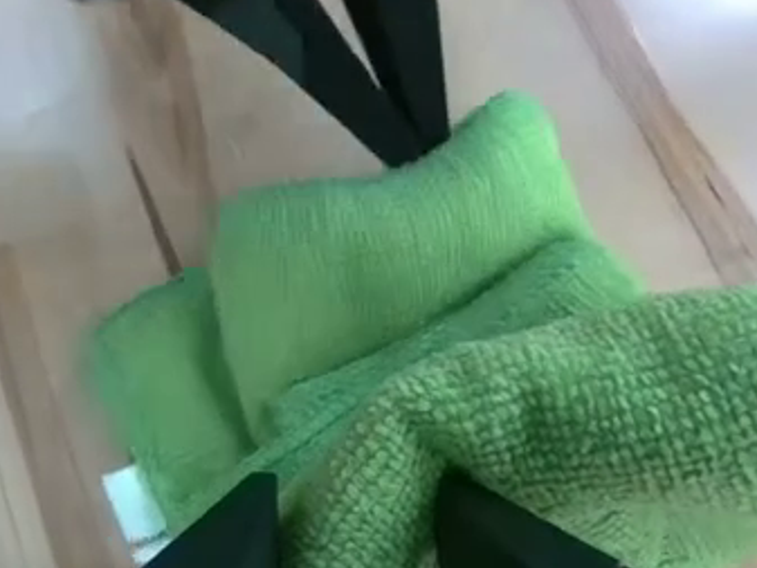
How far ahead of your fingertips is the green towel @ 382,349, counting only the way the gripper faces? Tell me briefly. About 4.6 cm along the axis.
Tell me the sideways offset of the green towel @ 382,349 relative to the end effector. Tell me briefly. Best guess: 0.5 cm right.
